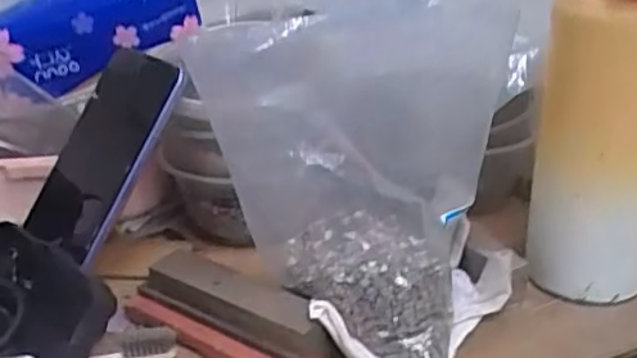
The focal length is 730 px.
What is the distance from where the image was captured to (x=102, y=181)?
0.562m

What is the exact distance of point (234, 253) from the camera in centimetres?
48.0

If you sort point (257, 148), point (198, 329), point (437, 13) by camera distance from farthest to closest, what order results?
point (437, 13) → point (257, 148) → point (198, 329)

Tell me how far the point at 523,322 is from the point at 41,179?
0.311 m

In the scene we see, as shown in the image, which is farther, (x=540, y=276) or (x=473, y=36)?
(x=473, y=36)

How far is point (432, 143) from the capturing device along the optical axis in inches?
16.52

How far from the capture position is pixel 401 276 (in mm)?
362

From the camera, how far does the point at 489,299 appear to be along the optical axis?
1.317 ft

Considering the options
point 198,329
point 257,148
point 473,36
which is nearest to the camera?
point 198,329

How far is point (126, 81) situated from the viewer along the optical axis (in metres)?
0.486

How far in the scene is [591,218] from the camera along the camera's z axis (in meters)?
0.405

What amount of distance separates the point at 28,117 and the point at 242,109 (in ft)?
0.540

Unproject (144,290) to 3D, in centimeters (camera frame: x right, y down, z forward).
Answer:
(-10.0, 6.4, 42.3)

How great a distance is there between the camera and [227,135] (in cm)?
44.8

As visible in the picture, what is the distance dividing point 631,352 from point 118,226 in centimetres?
33.3

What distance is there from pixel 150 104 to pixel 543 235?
0.261 metres

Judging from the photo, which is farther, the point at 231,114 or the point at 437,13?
the point at 437,13

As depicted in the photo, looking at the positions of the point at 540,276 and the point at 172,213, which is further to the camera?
the point at 172,213

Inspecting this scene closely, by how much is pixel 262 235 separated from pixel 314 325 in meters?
0.122

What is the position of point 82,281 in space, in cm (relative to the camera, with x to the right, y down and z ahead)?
(-12.4, 5.4, 38.7)

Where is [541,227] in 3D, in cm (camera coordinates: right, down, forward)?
(12.9, 2.8, 42.1)

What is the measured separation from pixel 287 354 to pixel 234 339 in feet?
0.116

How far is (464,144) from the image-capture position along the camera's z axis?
41.1 cm
